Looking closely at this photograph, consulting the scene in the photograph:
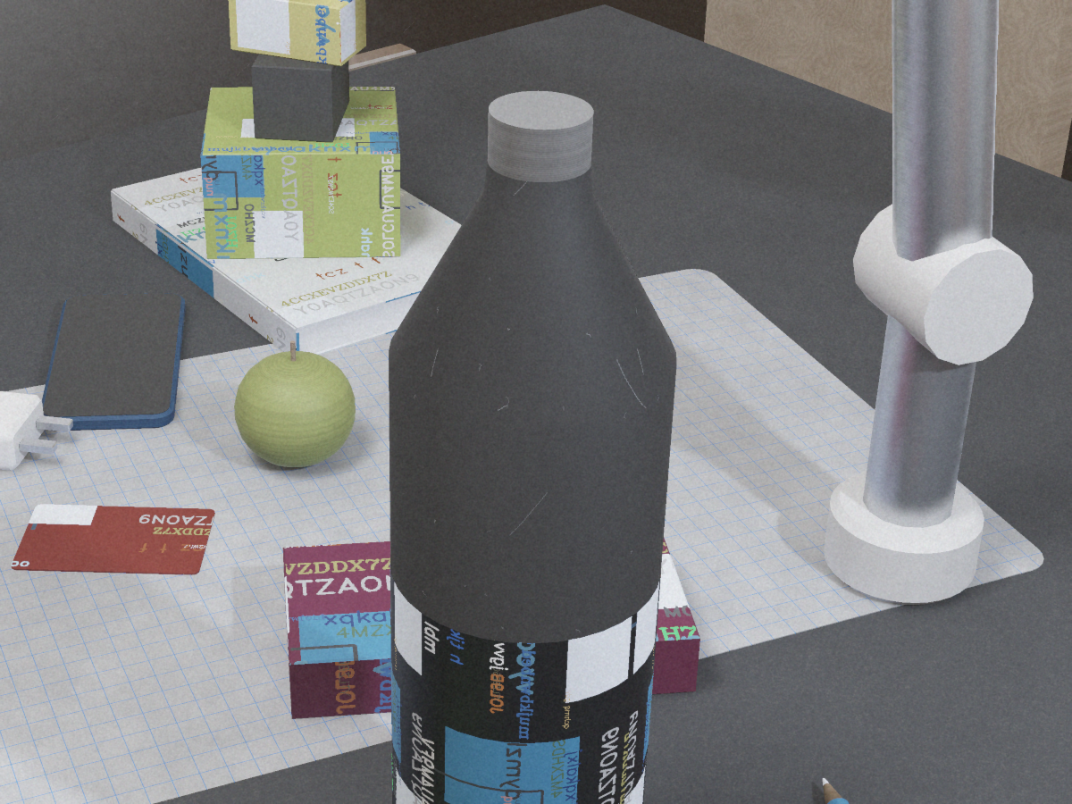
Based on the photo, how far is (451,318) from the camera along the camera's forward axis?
0.56m

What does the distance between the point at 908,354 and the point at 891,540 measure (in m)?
0.09

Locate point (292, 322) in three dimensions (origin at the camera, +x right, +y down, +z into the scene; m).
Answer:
(-0.133, -0.044, 1.052)

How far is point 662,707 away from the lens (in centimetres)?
80.9

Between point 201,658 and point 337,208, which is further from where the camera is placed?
point 337,208

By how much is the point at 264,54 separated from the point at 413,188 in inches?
7.59

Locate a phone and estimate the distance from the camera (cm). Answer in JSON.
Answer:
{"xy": [116, 361], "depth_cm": 103.5}

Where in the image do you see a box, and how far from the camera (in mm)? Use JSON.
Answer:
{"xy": [298, 98], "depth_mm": 1090}

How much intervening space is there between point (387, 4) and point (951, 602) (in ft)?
10.61

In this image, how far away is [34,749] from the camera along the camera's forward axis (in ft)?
2.54

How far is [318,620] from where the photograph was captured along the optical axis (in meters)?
0.81

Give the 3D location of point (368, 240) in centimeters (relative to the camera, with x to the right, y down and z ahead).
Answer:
(-9.7, -9.4, 111.9)

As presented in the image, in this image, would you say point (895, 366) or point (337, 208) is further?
point (337, 208)

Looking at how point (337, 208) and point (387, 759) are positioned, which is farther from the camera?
point (337, 208)

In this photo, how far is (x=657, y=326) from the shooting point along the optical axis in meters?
0.58

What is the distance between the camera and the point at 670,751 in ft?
2.58

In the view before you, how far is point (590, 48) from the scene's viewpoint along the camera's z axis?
1.51m

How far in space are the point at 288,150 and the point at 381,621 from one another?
0.38 meters

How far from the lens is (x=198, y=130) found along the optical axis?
1340 mm
